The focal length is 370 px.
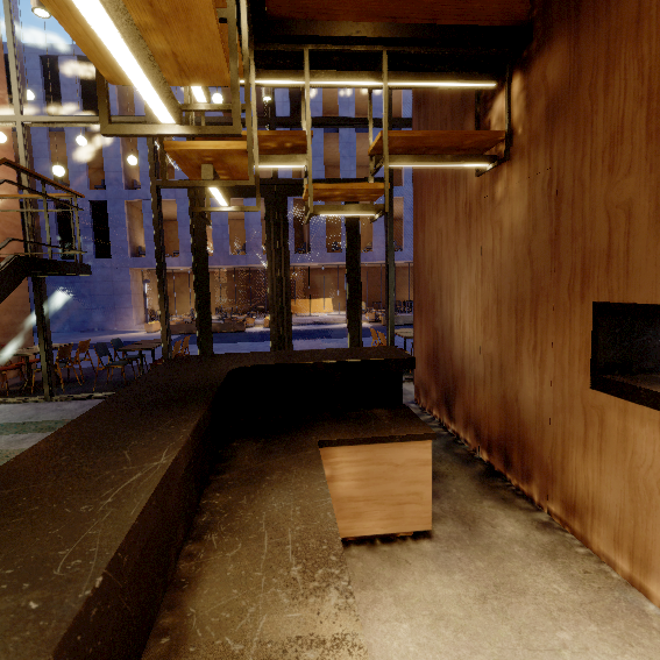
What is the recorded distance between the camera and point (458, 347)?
4.31 metres

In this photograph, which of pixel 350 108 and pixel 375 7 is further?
pixel 350 108

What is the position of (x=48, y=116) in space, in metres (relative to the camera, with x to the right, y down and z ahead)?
(-4.49, -3.39, 5.66)

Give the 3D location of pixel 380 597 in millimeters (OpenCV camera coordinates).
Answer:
(284, 1546, 2198)

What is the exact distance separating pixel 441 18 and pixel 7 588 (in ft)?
12.6

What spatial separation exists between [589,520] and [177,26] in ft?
11.2

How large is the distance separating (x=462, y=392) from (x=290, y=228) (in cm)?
2032

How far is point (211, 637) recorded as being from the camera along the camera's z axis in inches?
42.4

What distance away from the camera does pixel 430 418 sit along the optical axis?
508 cm

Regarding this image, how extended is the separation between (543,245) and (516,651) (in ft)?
8.25

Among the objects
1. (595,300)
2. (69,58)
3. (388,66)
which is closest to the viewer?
(595,300)

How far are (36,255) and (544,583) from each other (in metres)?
7.58

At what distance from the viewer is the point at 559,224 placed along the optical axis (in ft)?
8.86

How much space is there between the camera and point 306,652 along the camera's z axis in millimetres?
1038

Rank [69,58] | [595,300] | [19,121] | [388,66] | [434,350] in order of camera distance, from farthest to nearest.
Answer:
[69,58]
[19,121]
[434,350]
[388,66]
[595,300]

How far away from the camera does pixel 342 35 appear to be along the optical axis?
2672 millimetres

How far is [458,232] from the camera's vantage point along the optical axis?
13.7 ft

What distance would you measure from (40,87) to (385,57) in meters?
26.9

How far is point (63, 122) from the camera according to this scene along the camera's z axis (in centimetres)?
572

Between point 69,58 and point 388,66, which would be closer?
point 388,66

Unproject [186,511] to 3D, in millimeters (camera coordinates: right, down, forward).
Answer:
(-594, 749, 1525)

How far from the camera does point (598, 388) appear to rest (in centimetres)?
238

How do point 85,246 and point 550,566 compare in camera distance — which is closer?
point 550,566
